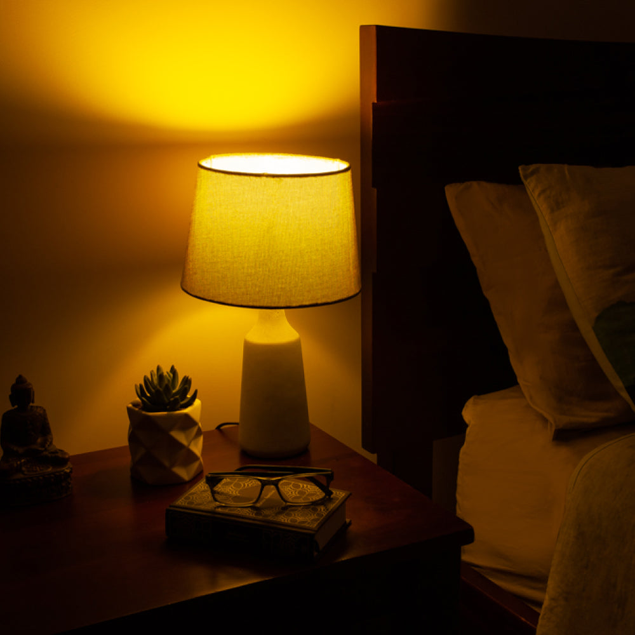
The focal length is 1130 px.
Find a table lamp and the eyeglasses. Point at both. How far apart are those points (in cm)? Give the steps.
Table lamp: at (272, 273), depth ≈ 136.4 cm
Eyeglasses: at (274, 477), depth ≈ 131.0 cm
Difference across the image ≈ 23.8 cm
Depth difference = 136.4 − 131.0 = 5.4 cm
Straight-line distance = √(difference across the image² + depth difference²) = √(23.8² + 5.4²) = 24.4 cm
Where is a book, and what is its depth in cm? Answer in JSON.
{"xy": [258, 524], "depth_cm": 123.4}
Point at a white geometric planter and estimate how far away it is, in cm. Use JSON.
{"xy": [165, 444], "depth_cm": 139.3}
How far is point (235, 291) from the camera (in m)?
1.370
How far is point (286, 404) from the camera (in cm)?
147.7
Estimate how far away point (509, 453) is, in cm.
151.3
